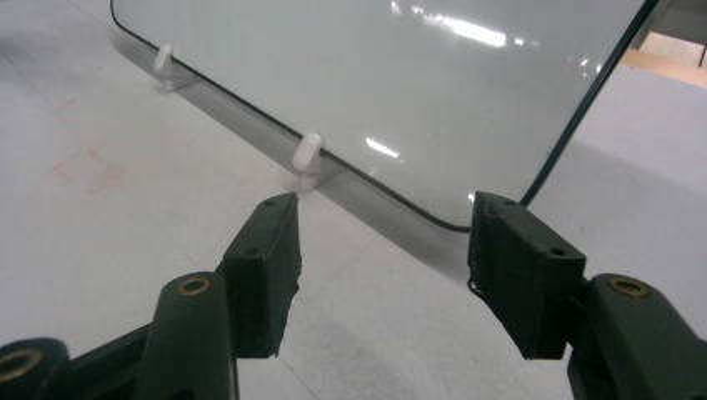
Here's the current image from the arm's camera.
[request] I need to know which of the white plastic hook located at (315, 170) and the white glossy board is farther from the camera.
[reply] The white plastic hook.
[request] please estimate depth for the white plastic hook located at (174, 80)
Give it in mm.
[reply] 295 mm.
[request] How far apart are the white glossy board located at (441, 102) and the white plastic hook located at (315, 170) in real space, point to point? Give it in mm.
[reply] 80 mm.
